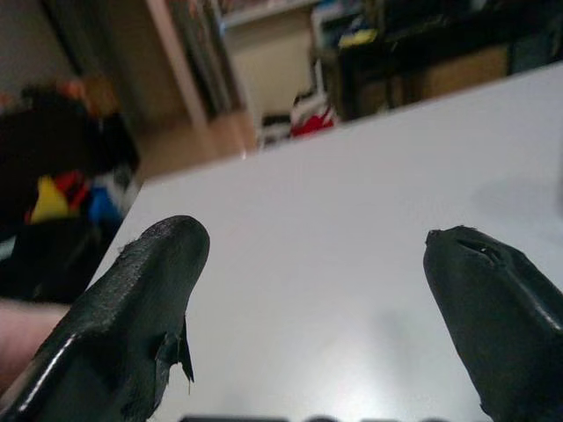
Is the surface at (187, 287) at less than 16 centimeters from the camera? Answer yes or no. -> yes
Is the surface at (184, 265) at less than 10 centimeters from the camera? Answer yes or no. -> yes
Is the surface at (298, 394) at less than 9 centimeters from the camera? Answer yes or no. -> no
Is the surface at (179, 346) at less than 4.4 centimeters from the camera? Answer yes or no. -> no
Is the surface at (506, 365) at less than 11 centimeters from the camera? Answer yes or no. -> yes
